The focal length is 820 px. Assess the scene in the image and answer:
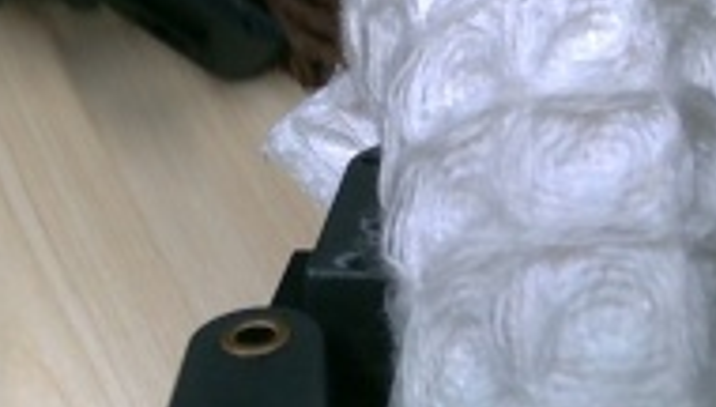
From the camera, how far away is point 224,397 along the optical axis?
0.065 metres

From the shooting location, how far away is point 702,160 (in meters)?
0.063

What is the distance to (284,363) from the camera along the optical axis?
6.8 cm

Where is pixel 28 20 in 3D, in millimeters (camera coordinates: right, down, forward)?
(-97, -55, 255)

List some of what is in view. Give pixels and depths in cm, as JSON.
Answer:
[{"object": "cloth", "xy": [578, 258], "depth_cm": 6.1}]

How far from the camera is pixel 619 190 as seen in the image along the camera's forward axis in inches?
2.40

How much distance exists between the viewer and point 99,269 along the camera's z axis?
0.645 ft

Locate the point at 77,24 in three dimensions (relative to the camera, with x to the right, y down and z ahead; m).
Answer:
(-0.082, -0.053, 0.251)

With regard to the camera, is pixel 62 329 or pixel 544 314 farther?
pixel 62 329

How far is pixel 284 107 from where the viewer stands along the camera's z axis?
218 mm

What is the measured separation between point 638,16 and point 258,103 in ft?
0.540

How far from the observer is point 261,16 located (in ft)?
0.681

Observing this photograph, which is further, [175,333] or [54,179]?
[54,179]

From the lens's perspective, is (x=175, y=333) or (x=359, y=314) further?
(x=175, y=333)

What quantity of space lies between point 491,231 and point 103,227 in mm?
155

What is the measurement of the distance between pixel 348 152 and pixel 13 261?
123 millimetres

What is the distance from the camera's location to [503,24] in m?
0.068
